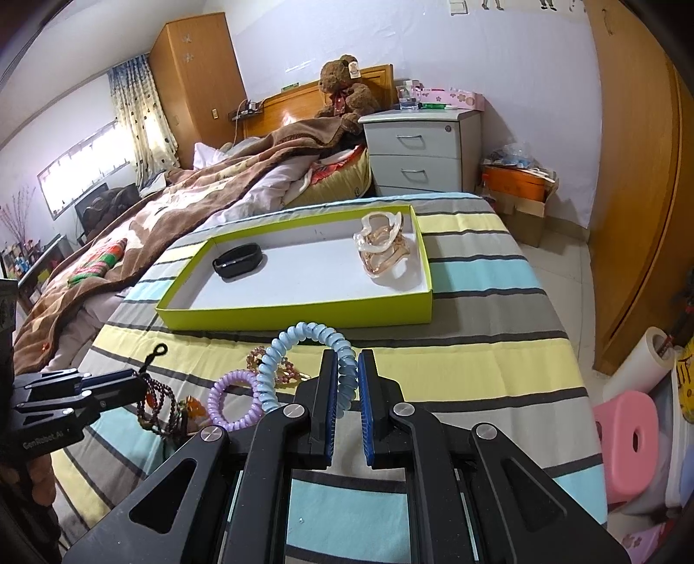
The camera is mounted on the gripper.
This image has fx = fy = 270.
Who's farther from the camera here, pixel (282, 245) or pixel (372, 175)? Pixel (372, 175) is further away.
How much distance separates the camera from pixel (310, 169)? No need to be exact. Roughly 95cm.
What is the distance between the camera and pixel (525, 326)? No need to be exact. Around 17cm.
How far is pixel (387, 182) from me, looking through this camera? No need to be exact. It's 104cm away.
